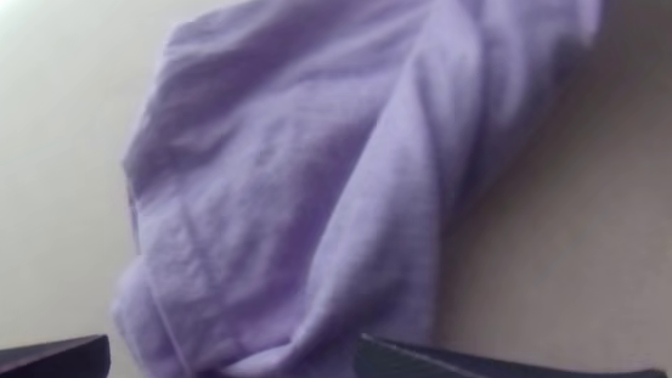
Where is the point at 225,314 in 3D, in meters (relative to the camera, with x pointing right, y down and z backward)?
(-0.038, 0.044, -0.138)

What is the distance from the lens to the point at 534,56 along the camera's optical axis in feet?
0.472

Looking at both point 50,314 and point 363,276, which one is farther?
point 50,314

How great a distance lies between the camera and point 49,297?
6.39 inches

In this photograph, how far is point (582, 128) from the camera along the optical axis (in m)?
0.177

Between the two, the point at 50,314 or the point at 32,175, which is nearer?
the point at 50,314

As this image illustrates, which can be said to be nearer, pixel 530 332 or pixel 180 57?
pixel 530 332

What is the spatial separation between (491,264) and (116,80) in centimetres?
21.2

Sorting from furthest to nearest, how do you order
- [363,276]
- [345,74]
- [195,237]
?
1. [345,74]
2. [195,237]
3. [363,276]

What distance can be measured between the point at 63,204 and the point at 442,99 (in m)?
0.184

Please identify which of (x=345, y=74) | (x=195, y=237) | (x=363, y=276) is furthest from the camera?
(x=345, y=74)

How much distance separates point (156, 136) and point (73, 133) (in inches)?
3.12

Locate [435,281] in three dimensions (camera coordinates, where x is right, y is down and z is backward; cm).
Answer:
(3.3, 2.9, -13.2)

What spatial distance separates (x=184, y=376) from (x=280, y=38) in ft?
0.497

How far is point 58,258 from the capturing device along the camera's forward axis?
170 millimetres

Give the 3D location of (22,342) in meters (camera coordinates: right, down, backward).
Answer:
(-0.152, 0.074, -0.153)

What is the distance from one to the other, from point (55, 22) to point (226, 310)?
0.259 metres

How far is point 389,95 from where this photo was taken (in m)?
0.171

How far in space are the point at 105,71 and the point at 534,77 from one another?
0.728 feet

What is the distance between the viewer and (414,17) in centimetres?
19.6

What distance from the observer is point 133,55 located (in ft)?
0.708

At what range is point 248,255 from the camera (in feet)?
0.476

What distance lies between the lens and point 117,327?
15.5 cm
